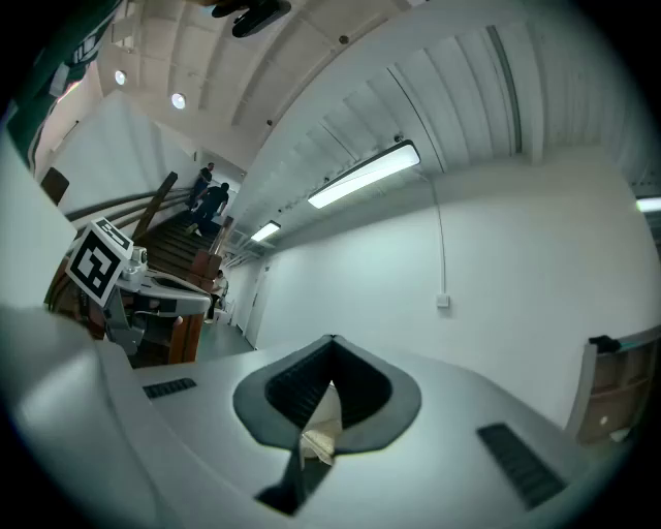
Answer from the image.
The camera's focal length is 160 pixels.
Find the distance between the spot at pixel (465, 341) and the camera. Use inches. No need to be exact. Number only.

26

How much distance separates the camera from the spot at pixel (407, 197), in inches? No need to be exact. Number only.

53

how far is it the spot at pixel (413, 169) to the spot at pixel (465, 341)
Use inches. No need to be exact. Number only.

55

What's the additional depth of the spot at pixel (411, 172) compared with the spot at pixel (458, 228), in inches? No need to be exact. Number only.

13

